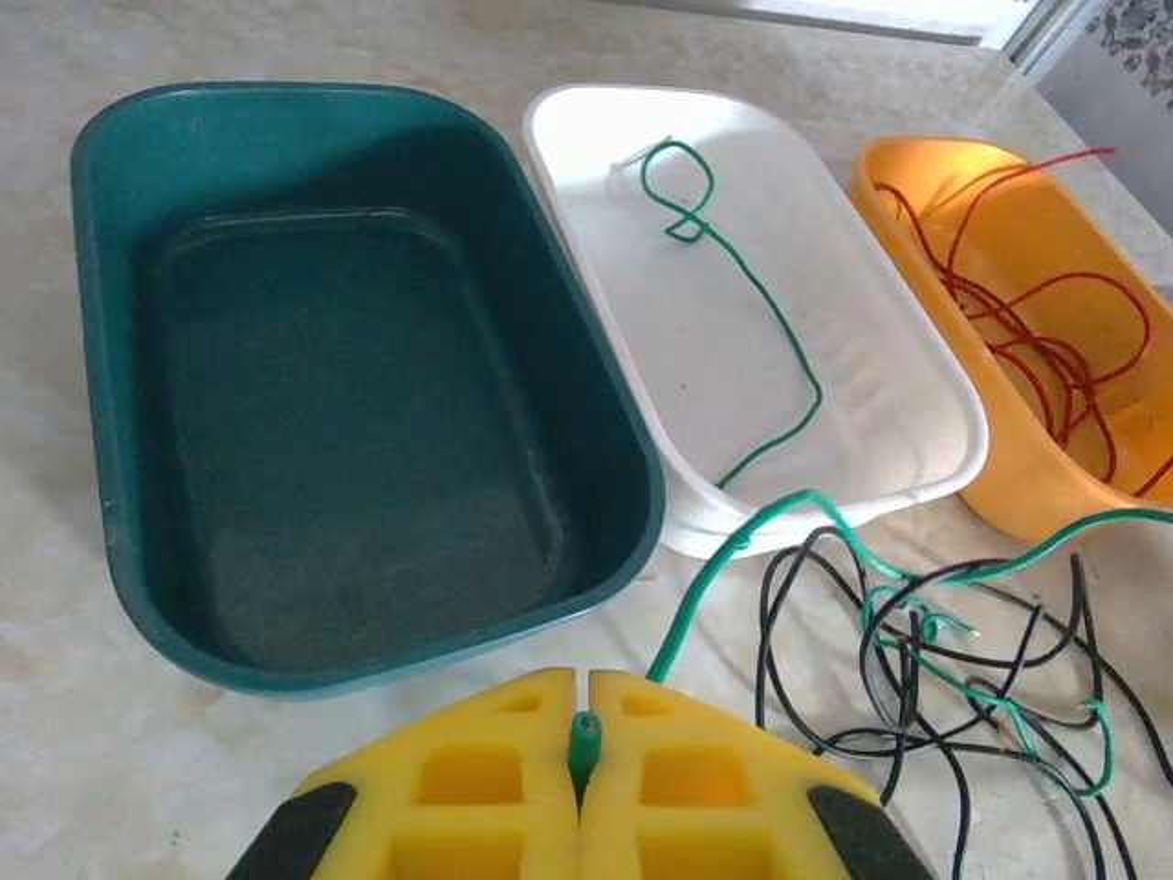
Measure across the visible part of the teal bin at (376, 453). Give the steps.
Physical size ~ 16.3 cm
Edges: (93, 406), (608, 351)
Apparent size = sqrt((608 - 93)**2 + (406 - 351)**2) = 518 px
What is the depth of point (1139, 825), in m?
0.30
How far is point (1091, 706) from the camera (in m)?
0.32
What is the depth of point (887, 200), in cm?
44.9
